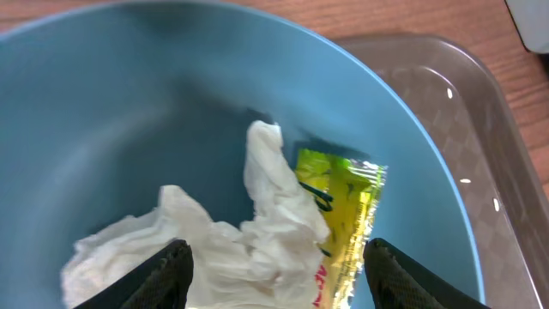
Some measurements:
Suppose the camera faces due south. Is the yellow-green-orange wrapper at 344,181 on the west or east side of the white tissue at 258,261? west
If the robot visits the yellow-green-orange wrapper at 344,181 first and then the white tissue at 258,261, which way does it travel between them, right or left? left
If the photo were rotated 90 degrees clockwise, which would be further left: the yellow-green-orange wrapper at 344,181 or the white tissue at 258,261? the white tissue
